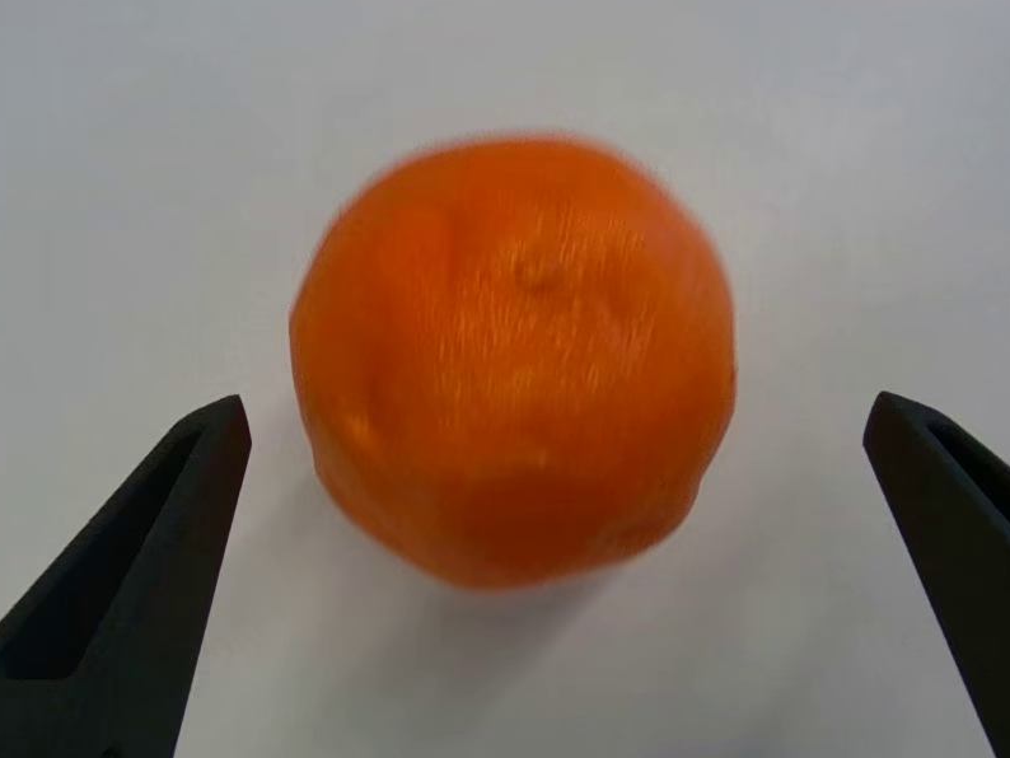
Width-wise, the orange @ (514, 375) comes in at 0.07 m.
